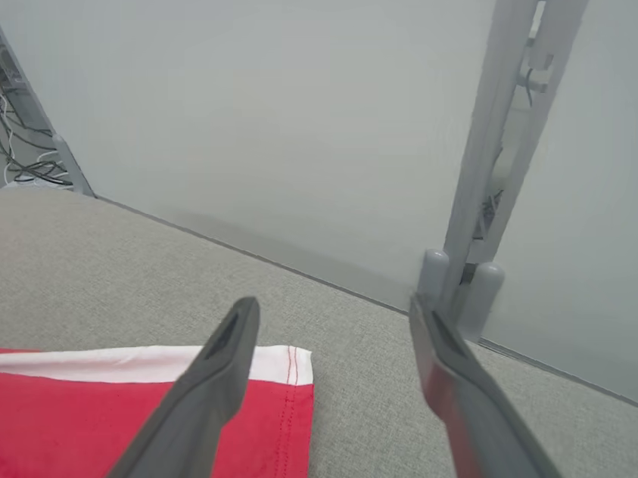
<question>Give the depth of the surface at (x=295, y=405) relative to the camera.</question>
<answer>25.5 cm</answer>
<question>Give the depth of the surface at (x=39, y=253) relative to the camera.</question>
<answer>39.5 cm</answer>
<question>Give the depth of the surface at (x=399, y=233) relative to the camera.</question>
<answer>53.2 cm</answer>
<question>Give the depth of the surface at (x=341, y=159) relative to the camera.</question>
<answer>50.7 cm</answer>
